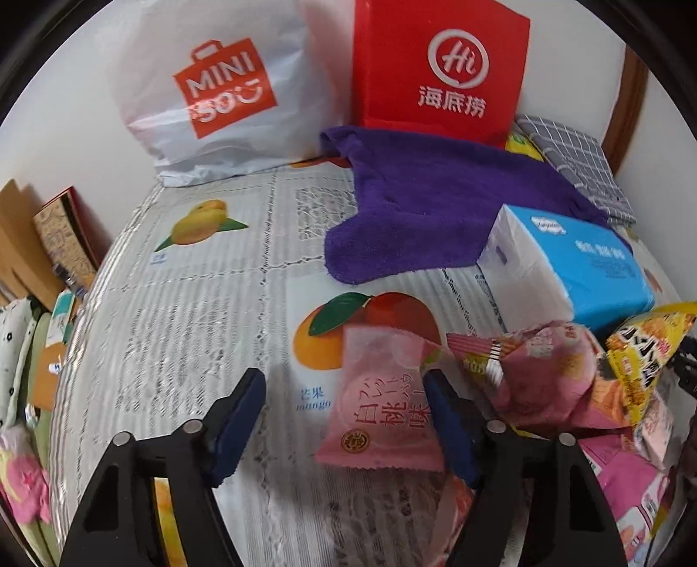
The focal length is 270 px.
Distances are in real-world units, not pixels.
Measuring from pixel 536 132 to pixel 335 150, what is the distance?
14.52 inches

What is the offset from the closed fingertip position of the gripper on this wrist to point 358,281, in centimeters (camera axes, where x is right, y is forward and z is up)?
(0.9, 3.3, 4.8)

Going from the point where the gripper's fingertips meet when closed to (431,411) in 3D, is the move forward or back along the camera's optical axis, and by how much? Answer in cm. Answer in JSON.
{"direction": "back", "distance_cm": 3.1}

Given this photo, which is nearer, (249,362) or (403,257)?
(249,362)

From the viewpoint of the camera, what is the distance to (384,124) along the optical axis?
0.28 meters

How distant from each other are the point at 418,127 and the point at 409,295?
0.25 meters

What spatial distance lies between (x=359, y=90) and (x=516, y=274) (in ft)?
0.98

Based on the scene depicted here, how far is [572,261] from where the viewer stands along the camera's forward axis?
10.7cm

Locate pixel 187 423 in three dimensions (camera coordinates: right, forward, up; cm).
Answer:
(-5.0, 6.9, -3.9)

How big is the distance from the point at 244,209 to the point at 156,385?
16.6 centimetres

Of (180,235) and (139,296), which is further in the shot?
(180,235)

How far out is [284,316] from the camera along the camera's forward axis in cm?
15.1

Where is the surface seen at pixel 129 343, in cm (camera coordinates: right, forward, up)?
(-14.1, 13.4, -2.7)

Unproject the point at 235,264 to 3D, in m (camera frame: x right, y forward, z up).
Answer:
(-0.076, 0.176, 0.027)

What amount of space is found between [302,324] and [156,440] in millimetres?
99

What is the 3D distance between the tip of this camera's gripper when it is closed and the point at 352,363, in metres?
0.01

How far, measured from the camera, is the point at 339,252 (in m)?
0.16

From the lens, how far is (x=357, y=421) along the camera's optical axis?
10.2 cm

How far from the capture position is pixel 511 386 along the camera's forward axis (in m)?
0.09

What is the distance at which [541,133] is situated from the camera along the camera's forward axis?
12.01 inches

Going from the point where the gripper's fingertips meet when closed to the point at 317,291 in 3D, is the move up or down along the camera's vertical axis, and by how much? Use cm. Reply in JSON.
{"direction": "up", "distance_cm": 4.2}

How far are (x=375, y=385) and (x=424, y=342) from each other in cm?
3.5

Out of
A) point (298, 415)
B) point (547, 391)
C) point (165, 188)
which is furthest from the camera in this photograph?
point (165, 188)

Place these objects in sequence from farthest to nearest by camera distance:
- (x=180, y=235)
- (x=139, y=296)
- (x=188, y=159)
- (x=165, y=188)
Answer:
(x=165, y=188) > (x=188, y=159) > (x=180, y=235) > (x=139, y=296)

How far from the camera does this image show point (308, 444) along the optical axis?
109 millimetres

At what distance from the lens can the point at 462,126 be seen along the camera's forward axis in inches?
10.78
